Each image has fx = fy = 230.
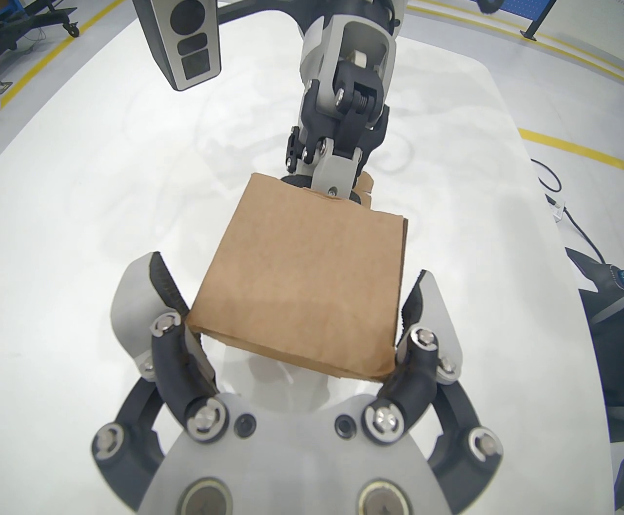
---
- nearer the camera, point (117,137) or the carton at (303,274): the carton at (303,274)
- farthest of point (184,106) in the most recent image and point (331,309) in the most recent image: point (184,106) in the most recent image
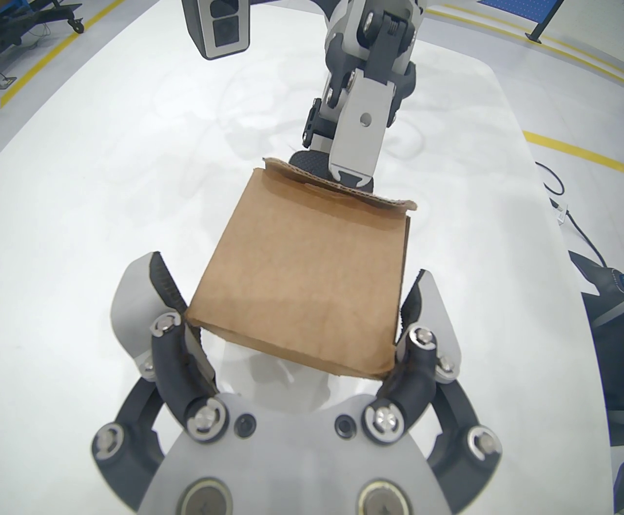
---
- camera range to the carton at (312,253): 10 cm
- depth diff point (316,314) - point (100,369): -5 cm
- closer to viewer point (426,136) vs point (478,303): point (478,303)
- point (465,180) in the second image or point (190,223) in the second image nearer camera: point (190,223) in the second image
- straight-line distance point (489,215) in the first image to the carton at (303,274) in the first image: 24 cm
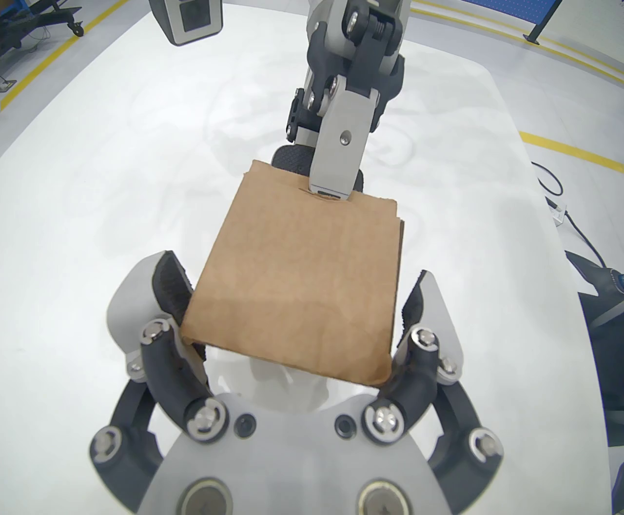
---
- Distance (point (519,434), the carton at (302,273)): 21 cm
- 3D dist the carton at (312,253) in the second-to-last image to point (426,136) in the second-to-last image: 27 cm
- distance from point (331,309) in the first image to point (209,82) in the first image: 32 cm
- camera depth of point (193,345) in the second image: 8 cm
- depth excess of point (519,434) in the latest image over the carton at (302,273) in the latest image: 6 cm
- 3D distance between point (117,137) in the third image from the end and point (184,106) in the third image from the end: 8 cm
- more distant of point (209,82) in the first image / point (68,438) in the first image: point (209,82) in the first image
